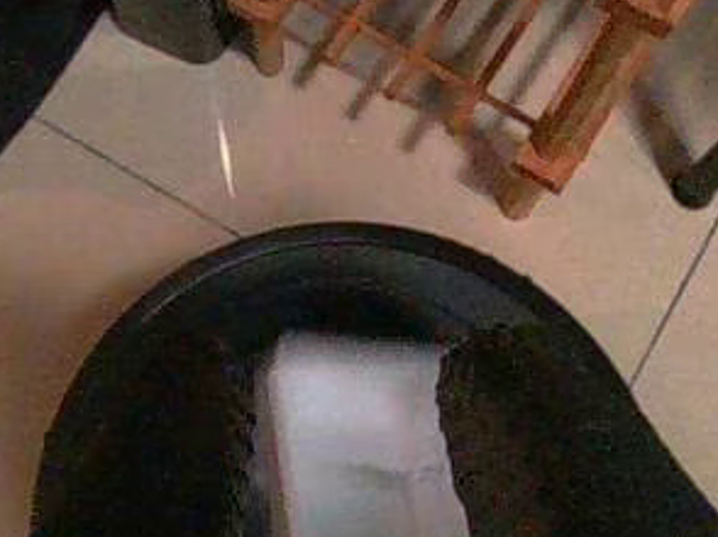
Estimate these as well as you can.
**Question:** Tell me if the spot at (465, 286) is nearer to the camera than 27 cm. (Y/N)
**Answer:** N.

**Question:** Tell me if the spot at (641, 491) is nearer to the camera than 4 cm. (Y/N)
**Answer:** N.

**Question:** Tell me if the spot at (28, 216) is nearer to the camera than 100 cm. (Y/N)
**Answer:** Y.

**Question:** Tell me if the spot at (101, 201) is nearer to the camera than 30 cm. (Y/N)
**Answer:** N.

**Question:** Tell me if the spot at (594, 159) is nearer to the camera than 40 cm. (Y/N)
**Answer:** N.

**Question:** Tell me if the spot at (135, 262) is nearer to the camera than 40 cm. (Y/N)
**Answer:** N.

